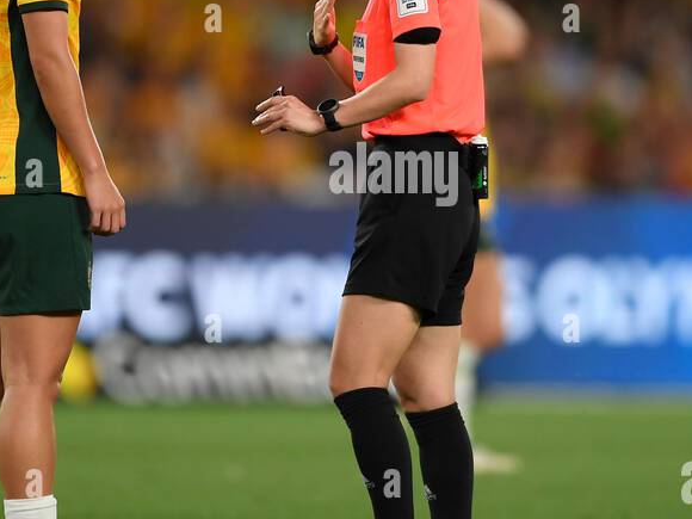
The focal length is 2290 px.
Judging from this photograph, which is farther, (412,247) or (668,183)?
(668,183)

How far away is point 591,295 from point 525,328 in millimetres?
603

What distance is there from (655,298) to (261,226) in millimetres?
3264

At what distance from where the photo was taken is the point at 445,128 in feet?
23.9

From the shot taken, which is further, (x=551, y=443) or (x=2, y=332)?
(x=551, y=443)

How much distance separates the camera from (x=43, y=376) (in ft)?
23.0

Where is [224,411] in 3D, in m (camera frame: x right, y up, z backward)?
(-0.91, -1.14, -17.27)

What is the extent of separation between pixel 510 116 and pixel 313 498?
10.2 m

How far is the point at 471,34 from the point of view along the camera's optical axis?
24.2 ft

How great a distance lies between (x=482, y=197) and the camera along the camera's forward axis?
7420 mm

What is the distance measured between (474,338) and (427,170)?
215 inches

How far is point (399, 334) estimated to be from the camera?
7.30 metres

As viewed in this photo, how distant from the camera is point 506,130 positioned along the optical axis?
20.7m

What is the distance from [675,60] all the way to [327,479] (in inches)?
446

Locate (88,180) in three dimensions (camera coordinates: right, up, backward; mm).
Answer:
(-784, 240, -6992)

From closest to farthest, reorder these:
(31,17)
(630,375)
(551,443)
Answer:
(31,17) → (551,443) → (630,375)

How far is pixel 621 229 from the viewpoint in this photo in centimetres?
1838

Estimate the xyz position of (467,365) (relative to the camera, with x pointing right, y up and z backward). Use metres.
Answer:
(0.70, -0.61, -13.15)

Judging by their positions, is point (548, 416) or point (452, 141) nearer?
point (452, 141)

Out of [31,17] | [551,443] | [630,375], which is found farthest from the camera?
[630,375]

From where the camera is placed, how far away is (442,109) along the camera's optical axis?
23.9 ft

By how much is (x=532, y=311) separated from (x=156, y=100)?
453cm

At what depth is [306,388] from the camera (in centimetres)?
1792
